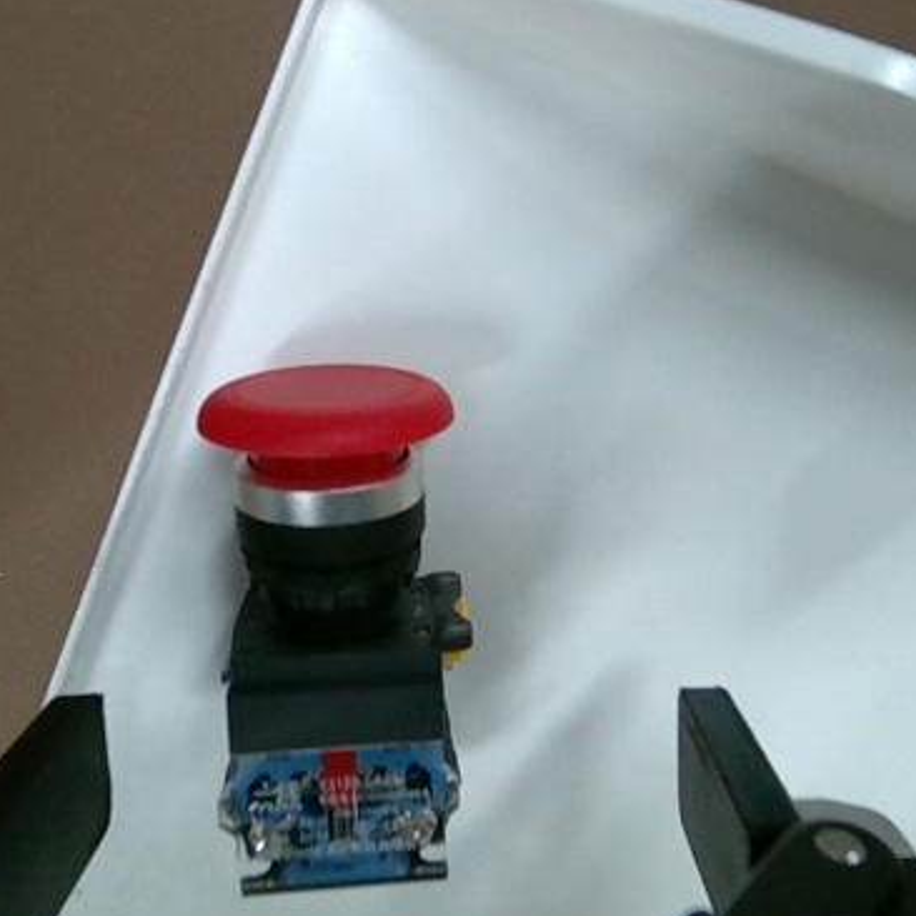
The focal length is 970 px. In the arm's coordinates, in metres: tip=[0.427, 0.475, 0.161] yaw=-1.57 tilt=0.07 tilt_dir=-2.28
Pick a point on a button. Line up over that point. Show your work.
Button: pixel (329, 579)
Spot straight below the gripper: (392, 706)
Gap right in the picture ≈ -0.009 m
Gap up in the picture ≈ 0.028 m
Picture right, in the arm's axes = (cos(yaw), sin(yaw)) = (cos(-1.57), sin(-1.57)) = (0.001, -1.000)
Picture up, in the arm's axes = (-sin(yaw), cos(yaw)) = (1.000, 0.001)
Move = gap right × picture right + gap up × picture up = -0.009 × (0.001, -1.000) + 0.028 × (1.000, 0.001) = (0.028, 0.009) m
New position = tip + move = (0.427, 0.475) + (0.028, 0.009) = (0.455, 0.484) m
Length of the move = √(0.028² + 0.009²) = 0.029 m
Lined up to begin with (within 0.02 m)? 0.029 ≥ 0.02, so no
